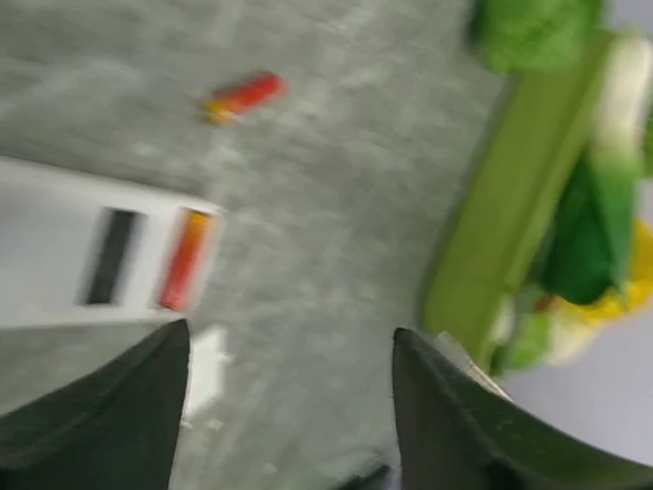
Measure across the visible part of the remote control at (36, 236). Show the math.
Physical size ≈ 5.3 cm
Opposite edges: (18, 328), (50, 168)
Apparent size = sqrt((50 - 18)^2 + (328 - 168)^2) = 163 px
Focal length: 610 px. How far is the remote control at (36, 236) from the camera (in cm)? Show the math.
Depth = focal length * physical size / apparent size = 610 * 5.3 / 163 = 19.8 cm
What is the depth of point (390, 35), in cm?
35.4
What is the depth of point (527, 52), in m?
0.406
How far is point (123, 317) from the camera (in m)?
0.234
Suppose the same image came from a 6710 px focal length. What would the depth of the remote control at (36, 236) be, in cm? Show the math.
Depth = focal length * physical size / apparent size = 6710 * 5.3 / 163 = 218.2 cm
